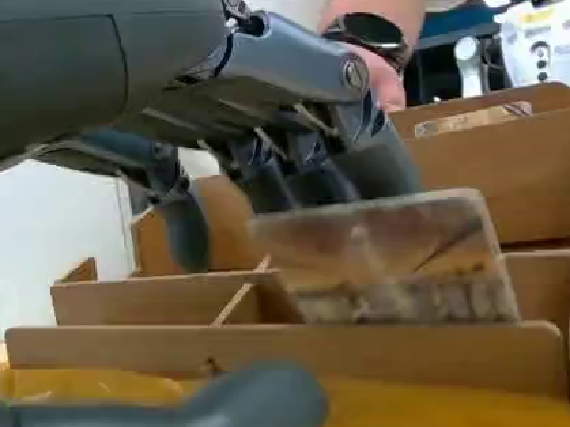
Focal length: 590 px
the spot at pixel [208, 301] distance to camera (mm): 180
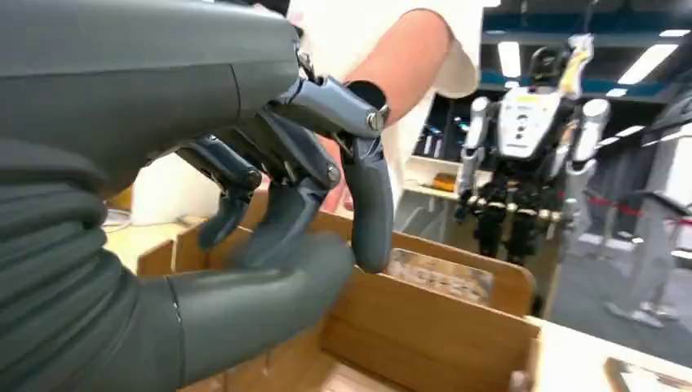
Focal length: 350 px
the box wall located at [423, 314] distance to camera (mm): 194
